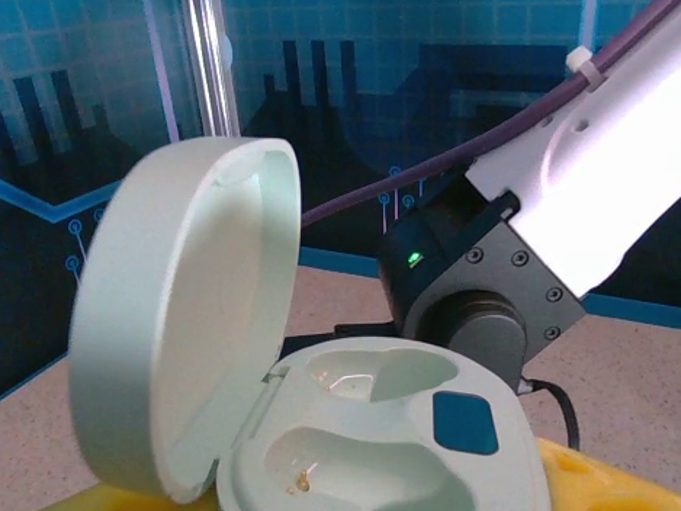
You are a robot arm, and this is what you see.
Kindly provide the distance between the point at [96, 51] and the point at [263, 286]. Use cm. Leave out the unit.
67.9

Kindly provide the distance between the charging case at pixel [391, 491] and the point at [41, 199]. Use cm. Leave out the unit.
67.2

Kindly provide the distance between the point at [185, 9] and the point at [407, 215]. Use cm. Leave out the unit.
64.2

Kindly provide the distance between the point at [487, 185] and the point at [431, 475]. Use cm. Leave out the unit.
17.1

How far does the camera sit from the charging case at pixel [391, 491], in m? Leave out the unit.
0.064

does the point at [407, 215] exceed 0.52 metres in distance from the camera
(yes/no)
no

